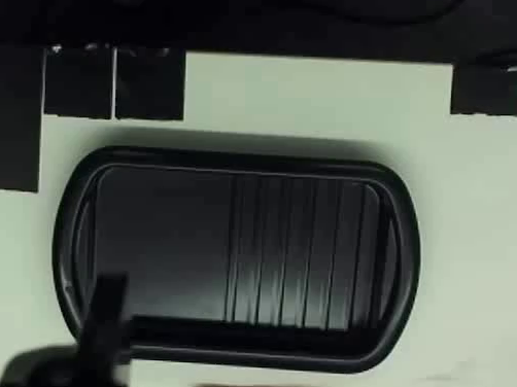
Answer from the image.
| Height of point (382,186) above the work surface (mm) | 18 |
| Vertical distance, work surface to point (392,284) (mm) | 19 |
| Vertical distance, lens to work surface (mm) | 552 |
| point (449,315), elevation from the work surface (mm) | 0 |
